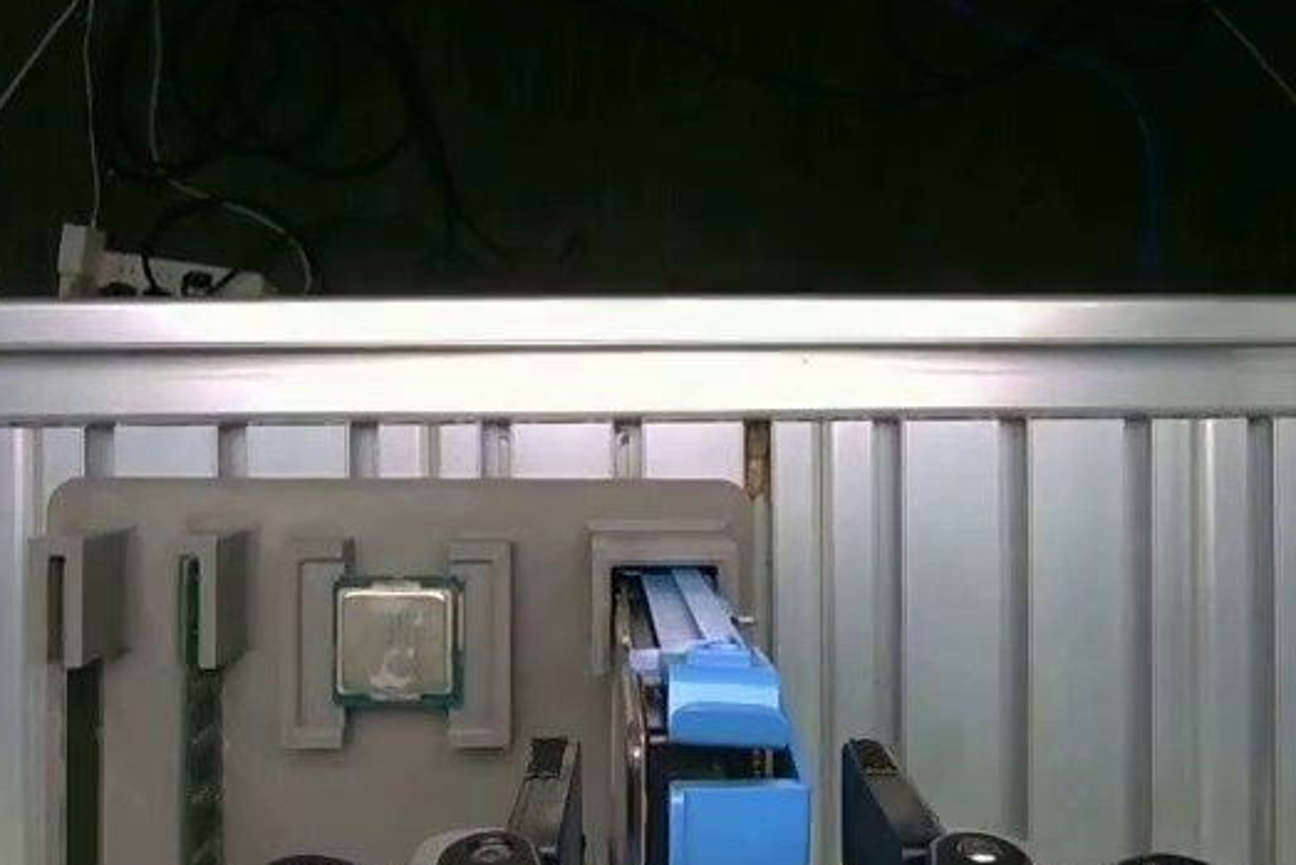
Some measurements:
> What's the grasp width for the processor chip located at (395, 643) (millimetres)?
34
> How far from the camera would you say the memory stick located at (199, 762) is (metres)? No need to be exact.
0.27
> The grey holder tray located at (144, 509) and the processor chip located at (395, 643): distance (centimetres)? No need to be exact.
8
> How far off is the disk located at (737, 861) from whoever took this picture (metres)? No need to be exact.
0.14
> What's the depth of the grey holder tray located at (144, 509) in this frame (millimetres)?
283
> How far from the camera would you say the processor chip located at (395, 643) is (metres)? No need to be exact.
0.28
